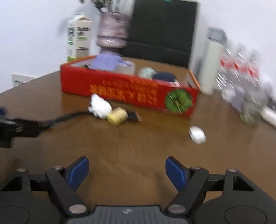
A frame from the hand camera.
[request] Which is nearer in depth, the red cardboard box seen at column 127, row 90 or the white flask seen at column 213, row 62?
A) the red cardboard box
B) the white flask
[reply] A
[request] I need to know which of the flower vase seen at column 112, row 31 and the white crumpled wad seen at column 100, row 106 is farther from the camera.
A) the white crumpled wad
B) the flower vase
[reply] B
[request] is the camera less than 5 inches away from the yellow plug seen at column 117, row 116
A) Yes
B) No
[reply] B
[request] Looking at this photo, what's the depth of the spot at pixel column 131, row 38?
A) 42 inches
B) 13 inches
C) 23 inches
[reply] C
